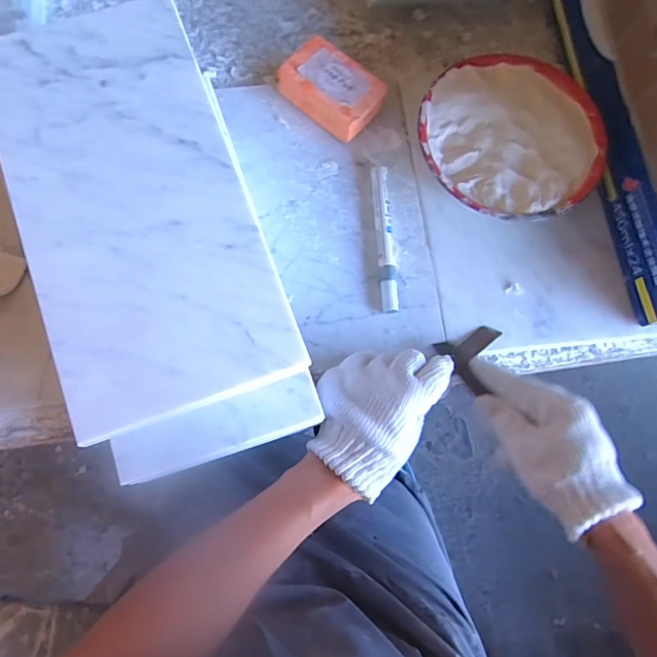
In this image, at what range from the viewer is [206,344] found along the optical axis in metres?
0.288

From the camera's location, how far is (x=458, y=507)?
3.831ft

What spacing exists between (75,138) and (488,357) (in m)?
0.385

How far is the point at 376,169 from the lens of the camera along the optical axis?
46.0cm

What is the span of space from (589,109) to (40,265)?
19.00 inches

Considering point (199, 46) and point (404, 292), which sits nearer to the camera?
point (404, 292)

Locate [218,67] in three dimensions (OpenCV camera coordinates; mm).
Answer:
(-119, -276, 502)

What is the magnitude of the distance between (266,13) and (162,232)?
1.202ft

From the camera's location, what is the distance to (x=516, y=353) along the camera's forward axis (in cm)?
44.4

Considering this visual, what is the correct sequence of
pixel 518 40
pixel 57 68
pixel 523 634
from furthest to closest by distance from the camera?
pixel 523 634, pixel 518 40, pixel 57 68

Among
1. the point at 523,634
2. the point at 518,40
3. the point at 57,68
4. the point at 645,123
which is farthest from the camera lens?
the point at 523,634

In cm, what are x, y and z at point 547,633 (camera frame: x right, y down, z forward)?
(49.4, 69.3, 102.7)

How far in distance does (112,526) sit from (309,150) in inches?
41.09

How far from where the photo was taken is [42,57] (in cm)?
33.4

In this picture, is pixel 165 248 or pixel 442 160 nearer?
pixel 165 248

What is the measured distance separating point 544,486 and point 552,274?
215 mm

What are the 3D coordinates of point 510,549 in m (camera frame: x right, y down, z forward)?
(0.435, 0.534, 1.099)

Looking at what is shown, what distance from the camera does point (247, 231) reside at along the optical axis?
0.312 meters

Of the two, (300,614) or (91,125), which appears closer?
(91,125)

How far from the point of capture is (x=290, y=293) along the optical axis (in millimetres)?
426

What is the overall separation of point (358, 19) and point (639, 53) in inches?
11.07

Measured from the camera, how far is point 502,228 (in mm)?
472

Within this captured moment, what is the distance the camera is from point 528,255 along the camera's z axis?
464 mm
